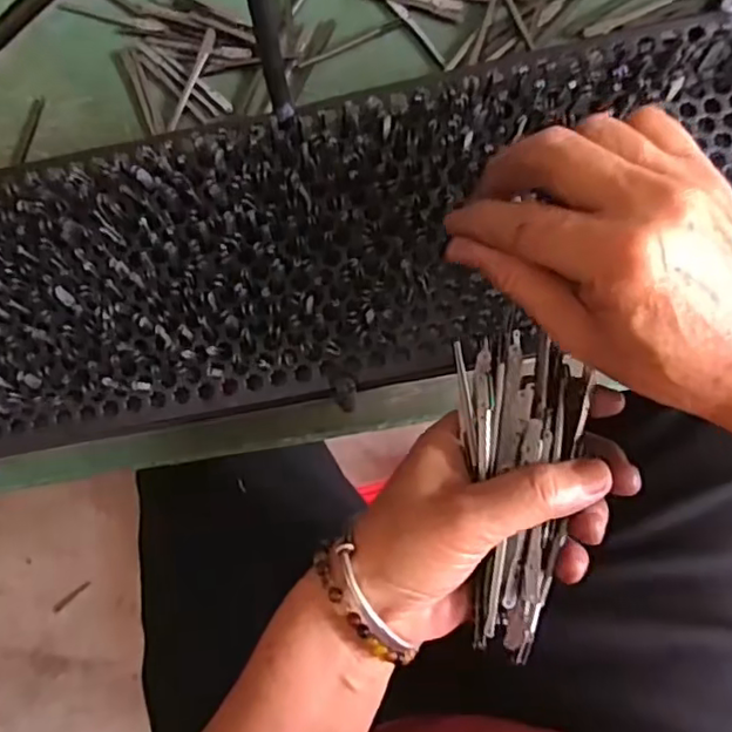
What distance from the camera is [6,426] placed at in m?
0.323

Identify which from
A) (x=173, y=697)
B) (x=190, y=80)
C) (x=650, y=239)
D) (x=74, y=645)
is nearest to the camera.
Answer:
(x=650, y=239)

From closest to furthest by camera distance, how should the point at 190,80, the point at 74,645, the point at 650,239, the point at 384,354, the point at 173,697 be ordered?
1. the point at 650,239
2. the point at 384,354
3. the point at 190,80
4. the point at 173,697
5. the point at 74,645

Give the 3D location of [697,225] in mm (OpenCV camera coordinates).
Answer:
(104, -45, 233)

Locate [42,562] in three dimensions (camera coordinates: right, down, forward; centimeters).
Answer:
(-48.1, 29.1, 98.9)

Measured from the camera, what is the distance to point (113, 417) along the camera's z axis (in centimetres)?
32.5

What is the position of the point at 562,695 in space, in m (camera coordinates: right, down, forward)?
(0.113, 0.193, 0.420)

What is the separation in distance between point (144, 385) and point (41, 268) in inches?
2.91

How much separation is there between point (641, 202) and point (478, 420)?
4.13 inches

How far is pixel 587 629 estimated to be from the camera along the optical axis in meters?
0.430

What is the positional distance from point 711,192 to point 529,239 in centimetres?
5.9

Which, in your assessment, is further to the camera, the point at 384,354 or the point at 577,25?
the point at 577,25

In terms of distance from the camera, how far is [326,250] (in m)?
0.332

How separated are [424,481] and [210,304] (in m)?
0.124

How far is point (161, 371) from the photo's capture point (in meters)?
0.324

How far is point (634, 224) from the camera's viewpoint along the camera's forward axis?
228mm

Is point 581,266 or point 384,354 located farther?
point 384,354

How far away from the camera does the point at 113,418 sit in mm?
325

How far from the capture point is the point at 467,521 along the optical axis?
26.9 cm

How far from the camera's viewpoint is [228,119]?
40.9 cm

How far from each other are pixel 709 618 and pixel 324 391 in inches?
10.66

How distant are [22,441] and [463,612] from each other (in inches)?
8.70
